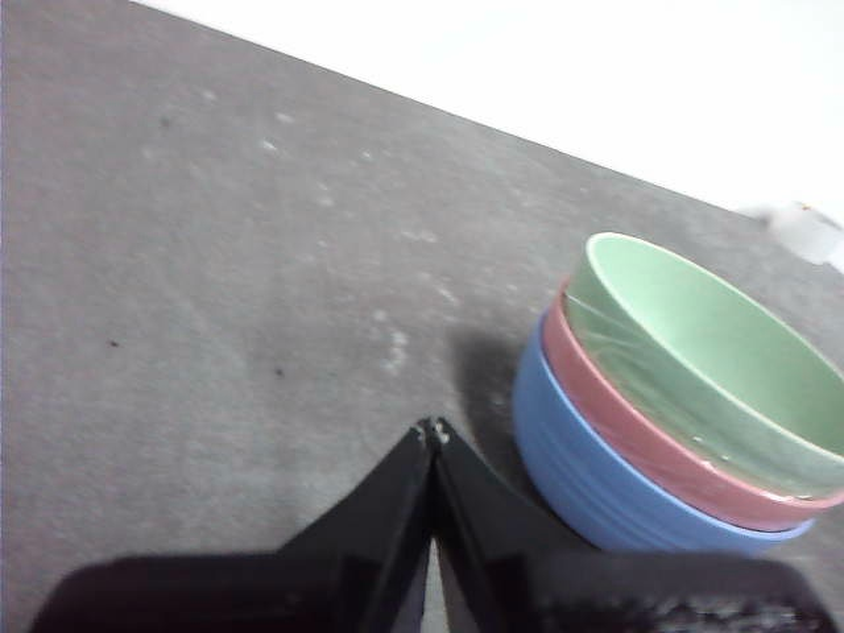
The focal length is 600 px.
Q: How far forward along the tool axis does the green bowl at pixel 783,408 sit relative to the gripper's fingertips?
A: Estimated 15.9 cm.
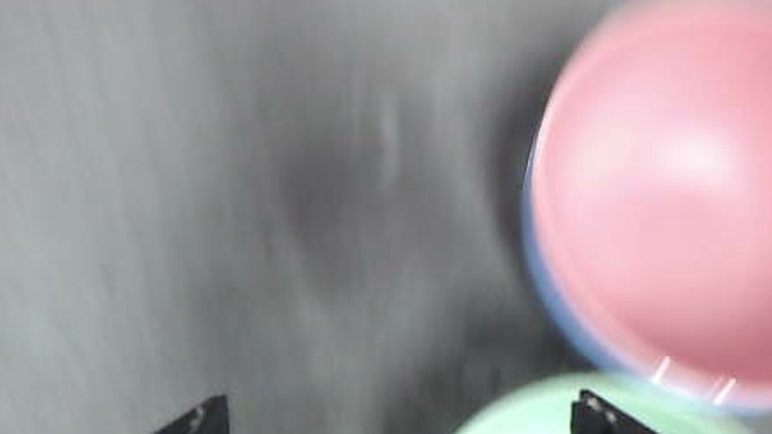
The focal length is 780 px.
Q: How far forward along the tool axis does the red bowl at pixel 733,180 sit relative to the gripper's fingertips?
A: Estimated 23.8 cm.
